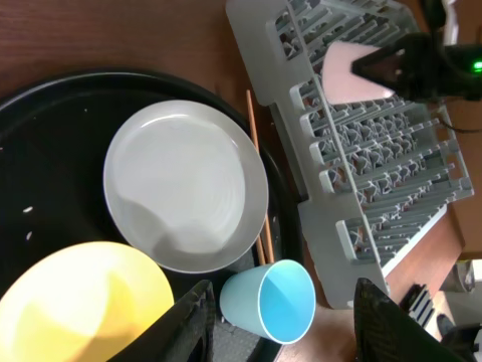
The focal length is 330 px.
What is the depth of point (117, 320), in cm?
28.3
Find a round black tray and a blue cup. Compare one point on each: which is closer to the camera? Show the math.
Round black tray: at (37, 139), depth ≈ 27.5 cm
Blue cup: at (267, 298), depth ≈ 36.8 cm
Depths: 27.5 < 36.8
Closer to the camera: round black tray
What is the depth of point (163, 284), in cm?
27.7
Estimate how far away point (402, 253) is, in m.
0.601
